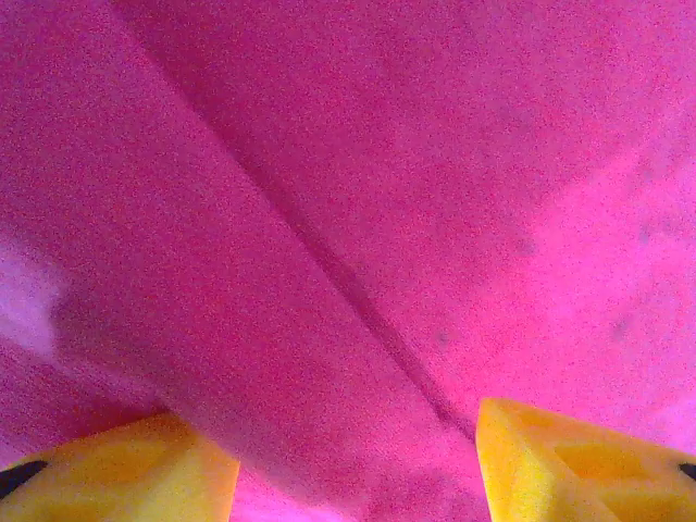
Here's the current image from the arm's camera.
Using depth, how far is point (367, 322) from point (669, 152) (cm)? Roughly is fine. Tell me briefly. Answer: Roughly 10 cm in a straight line.
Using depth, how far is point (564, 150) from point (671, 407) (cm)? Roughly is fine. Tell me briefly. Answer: Roughly 21 cm in a straight line.
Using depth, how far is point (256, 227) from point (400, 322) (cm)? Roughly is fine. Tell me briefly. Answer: Roughly 5 cm in a straight line.
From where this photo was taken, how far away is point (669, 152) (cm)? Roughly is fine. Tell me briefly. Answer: 13 cm.
